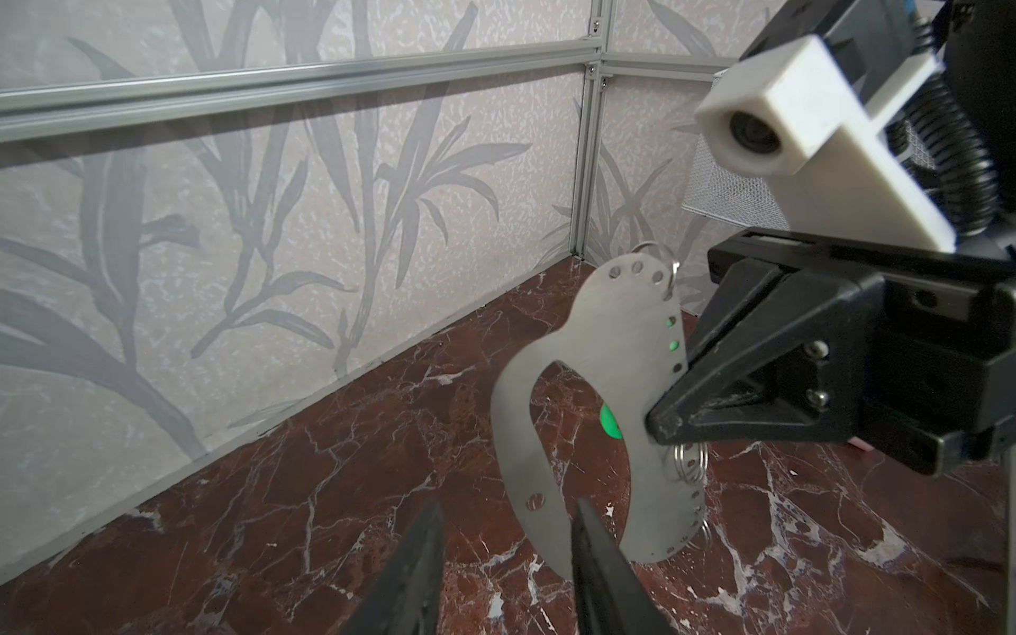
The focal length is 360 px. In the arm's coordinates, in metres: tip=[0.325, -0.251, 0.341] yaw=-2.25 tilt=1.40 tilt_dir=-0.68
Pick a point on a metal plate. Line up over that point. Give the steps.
Metal plate: at (615, 336)
Spot straight below the gripper: below the image
Offset right in the image ~ 0.041 m
Offset up in the image ~ 0.053 m
Image right, in the arm's axes = (cos(yaw), sin(yaw)) = (cos(-2.25), sin(-2.25)) = (-0.628, -0.778)
Image up, in the arm's axes = (-sin(yaw), cos(yaw)) = (0.778, -0.628)
Move = offset right * image right + offset up * image up = 0.041 * (-0.628, -0.778) + 0.053 * (0.778, -0.628) = (0.015, -0.065) m
Goal = tip + move = (0.325, -0.251) + (0.015, -0.065) = (0.340, -0.316) m
Distance to move = sqrt(0.015**2 + (-0.065)**2) = 0.067 m
Lined up already (within 0.02 m)? 0.067 >= 0.02, so no
